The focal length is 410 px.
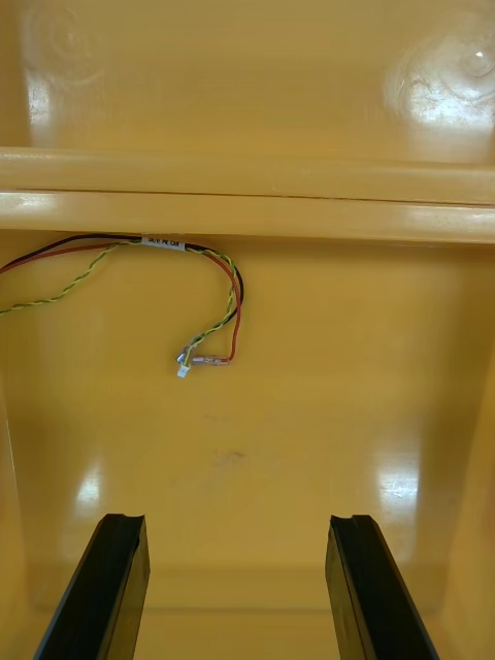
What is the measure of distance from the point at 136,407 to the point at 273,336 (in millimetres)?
95

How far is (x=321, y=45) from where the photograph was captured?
202 mm

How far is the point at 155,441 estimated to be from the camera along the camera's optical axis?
0.847ft

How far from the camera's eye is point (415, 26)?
20.1 centimetres

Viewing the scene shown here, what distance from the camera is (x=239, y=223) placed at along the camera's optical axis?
0.531 ft

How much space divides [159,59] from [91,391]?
0.186 meters

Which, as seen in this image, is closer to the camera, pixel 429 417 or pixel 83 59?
pixel 83 59

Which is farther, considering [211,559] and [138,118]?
[211,559]

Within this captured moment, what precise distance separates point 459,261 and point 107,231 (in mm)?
194

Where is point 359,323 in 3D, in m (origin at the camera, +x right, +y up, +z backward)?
(0.072, 0.004, -0.242)

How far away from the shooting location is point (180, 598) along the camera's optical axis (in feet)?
0.958

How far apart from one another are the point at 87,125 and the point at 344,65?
0.444 ft

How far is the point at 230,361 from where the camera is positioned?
24.5cm

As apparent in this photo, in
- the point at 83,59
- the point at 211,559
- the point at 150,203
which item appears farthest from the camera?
the point at 211,559

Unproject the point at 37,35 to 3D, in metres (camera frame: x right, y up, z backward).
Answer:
(-0.099, 0.144, -0.197)

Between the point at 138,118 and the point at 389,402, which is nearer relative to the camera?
the point at 138,118

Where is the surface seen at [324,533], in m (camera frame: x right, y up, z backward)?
(0.059, -0.142, -0.281)

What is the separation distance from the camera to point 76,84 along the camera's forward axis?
203 millimetres

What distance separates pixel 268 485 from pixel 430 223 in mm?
190

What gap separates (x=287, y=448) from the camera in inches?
10.33

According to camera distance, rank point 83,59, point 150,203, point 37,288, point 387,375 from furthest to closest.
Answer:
1. point 387,375
2. point 37,288
3. point 83,59
4. point 150,203

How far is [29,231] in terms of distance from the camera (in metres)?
0.169

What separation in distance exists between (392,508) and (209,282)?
0.651 ft
